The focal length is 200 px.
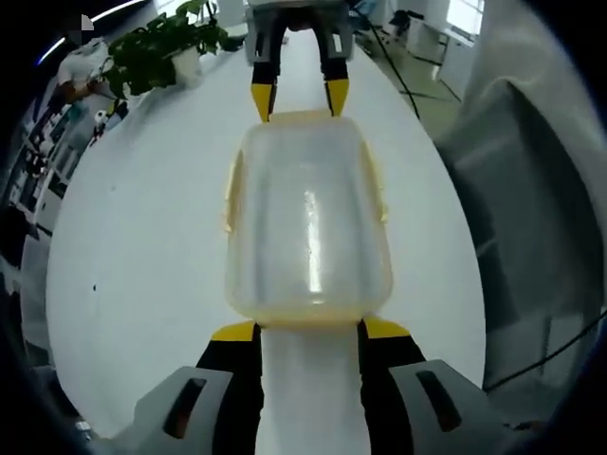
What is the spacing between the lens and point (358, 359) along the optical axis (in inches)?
6.20

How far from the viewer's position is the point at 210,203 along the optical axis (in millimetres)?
228

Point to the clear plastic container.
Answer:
[308,223]

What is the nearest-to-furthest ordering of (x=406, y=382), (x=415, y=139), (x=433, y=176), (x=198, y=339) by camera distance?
(x=406, y=382), (x=198, y=339), (x=433, y=176), (x=415, y=139)

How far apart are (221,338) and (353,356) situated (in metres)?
0.134

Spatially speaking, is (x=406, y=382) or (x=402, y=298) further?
(x=402, y=298)

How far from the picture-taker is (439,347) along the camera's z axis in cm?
15.2

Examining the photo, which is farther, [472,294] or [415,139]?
[415,139]

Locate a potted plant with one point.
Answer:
(161,47)

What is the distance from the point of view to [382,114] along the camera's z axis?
278 millimetres

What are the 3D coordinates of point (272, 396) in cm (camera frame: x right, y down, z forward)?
(-3.6, 16.6, 14.4)

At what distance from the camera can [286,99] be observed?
30.2 centimetres

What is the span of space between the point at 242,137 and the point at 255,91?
0.392 ft

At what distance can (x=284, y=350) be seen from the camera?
16.5cm

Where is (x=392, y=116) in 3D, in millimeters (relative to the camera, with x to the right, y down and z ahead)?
(139, -187, 276)

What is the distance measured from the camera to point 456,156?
0.232m

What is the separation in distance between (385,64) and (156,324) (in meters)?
3.111

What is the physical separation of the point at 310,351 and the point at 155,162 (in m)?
0.379

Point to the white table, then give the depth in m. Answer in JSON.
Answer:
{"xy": [142, 246], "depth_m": 0.210}

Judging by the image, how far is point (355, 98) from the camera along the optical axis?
297 millimetres
